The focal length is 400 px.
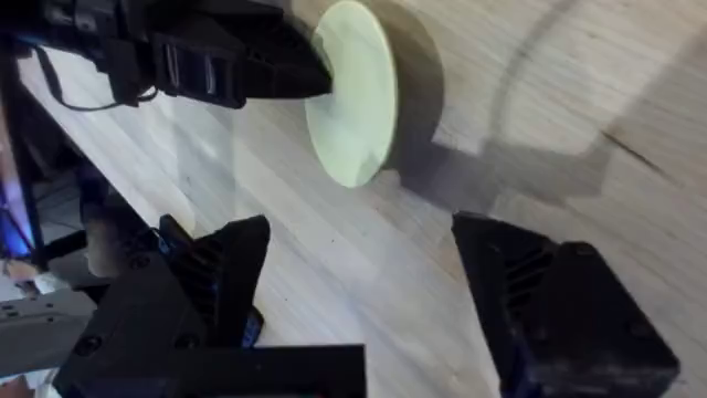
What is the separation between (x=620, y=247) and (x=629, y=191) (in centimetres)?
3.2

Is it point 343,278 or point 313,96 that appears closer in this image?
point 313,96

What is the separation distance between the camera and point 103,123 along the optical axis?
567mm

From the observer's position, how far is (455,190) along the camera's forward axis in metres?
0.261

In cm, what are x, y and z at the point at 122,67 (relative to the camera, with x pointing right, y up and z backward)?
(-13.7, 7.2, -23.3)

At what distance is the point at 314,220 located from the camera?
0.359 m

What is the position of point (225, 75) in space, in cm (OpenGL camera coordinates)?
(-7.8, 6.9, -23.7)

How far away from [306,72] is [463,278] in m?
0.175

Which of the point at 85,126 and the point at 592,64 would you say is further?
the point at 85,126

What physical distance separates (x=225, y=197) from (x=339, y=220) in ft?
0.532

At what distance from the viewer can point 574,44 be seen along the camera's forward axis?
193 millimetres

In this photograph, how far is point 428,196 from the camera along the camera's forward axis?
27.5 centimetres

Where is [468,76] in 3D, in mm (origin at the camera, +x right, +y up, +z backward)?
(63, 66, -230)

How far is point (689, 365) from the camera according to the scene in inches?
8.33

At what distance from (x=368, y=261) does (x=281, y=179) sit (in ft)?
0.359

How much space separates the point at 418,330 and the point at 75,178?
8.777 feet

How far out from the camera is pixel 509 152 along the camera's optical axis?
23.0 centimetres

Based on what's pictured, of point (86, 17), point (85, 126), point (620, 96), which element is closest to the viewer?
point (620, 96)

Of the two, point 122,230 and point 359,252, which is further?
point 122,230

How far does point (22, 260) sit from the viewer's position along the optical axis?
1566 mm

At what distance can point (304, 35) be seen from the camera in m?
0.289

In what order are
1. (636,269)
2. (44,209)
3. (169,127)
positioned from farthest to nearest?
(44,209) > (169,127) > (636,269)

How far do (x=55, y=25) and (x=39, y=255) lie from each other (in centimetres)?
168.1
